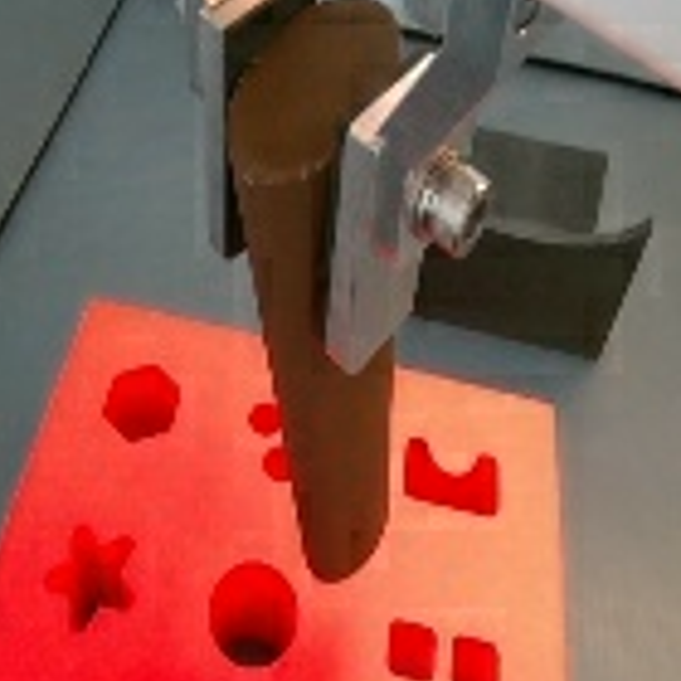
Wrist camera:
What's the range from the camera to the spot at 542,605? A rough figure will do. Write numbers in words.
Thirty-one centimetres
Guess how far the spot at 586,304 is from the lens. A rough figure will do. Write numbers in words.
Forty-four centimetres
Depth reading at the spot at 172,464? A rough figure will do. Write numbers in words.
Thirty-two centimetres
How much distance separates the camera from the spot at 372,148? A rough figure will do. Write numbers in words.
Eleven centimetres
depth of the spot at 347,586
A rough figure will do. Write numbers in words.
Thirty centimetres
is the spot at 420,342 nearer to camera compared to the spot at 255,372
No
